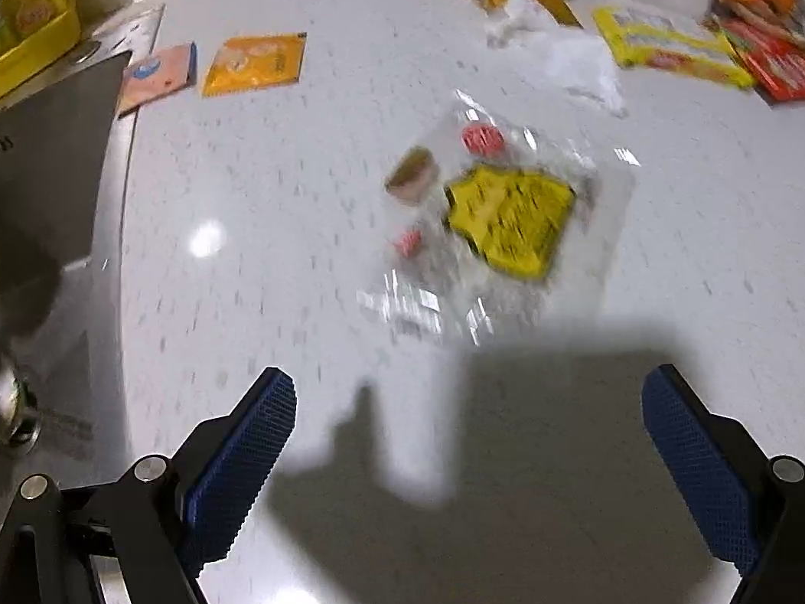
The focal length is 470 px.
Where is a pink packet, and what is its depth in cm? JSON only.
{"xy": [160, 74], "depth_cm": 25.2}
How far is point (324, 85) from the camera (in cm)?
25.6
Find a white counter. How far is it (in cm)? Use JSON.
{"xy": [285, 287], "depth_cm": 18.2}
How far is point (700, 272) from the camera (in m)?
0.203
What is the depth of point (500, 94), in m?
0.260
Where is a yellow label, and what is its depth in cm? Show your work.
Position in the image: (506, 218)
Edge pixels: (446, 193), (561, 237)
Size in the image = sqrt((561 - 446)^2 + (237 - 193)^2) = 123 px
Actual size ≈ 5.4 cm
Distance from the camera = focal length * actual size / size in the image = 470 * 5.4 / 123 = 20.6 cm
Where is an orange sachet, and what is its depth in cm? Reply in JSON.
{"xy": [255, 63], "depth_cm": 25.9}
